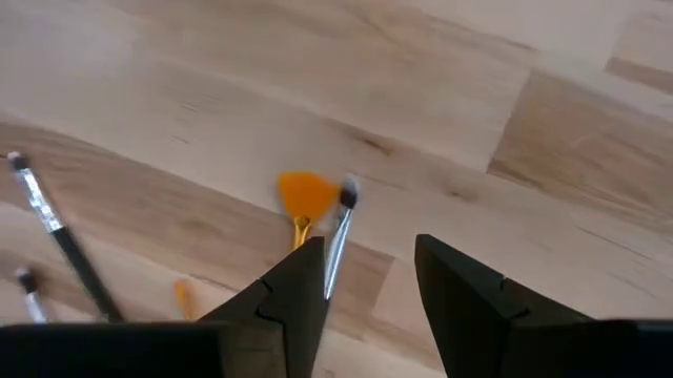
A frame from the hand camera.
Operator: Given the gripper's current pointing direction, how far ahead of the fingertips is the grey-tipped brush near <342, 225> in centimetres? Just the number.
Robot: 2.7
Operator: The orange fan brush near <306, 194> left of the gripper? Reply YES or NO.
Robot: YES
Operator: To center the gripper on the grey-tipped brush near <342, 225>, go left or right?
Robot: left
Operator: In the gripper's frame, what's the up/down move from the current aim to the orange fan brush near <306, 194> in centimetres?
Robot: up: 0.6
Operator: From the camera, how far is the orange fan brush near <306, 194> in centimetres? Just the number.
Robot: 13.6
